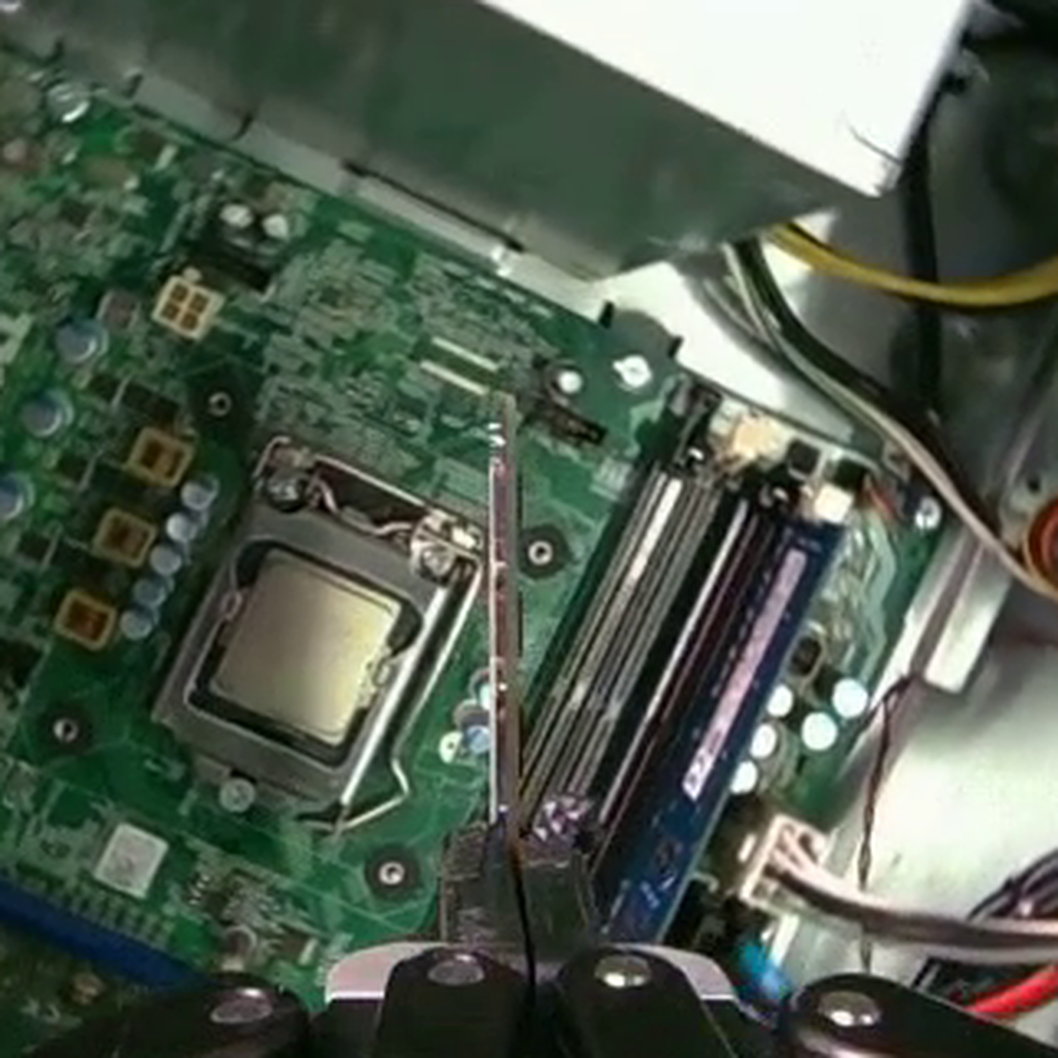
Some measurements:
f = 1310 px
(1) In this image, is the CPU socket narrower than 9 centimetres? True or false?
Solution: True
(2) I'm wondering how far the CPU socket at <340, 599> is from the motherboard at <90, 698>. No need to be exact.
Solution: 6 centimetres
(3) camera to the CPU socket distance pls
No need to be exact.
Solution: 27 centimetres
